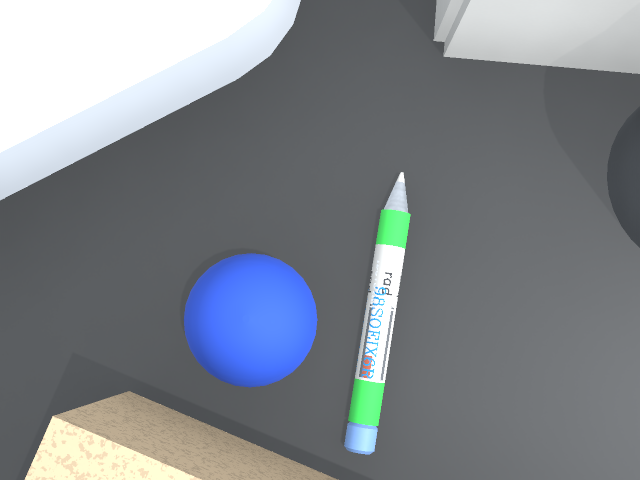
Say the depth of the ball at (250,320). A rough figure will do. Spell it out.
two hundred twenty millimetres
Could you estimate how far the pen at (378,322) is from the camera? A rough figure will do. Spell it out.
two hundred forty-nine millimetres
What is the depth value of pixel (592,43)? A rough figure will do. Spell it out.
two hundred forty-five millimetres
Is it the case that pixel (508,177) is closer to the camera than pixel (225,291)? True or false?
false
is the camera less than 130 millimetres away from pixel (439,456)
True or false?
false
How distant is the pen at (378,322) from the ball at (250,320)? A rough figure will do. Spell it out.
forty-six millimetres
Tell me how far into the scene pixel (217,52) sits, measured from the camera. A rough figure will do. Spell it out.
two hundred thirty-six millimetres
What is the depth value of pixel (281,456)? A rough figure will do. Spell it out.
two hundred fifty millimetres
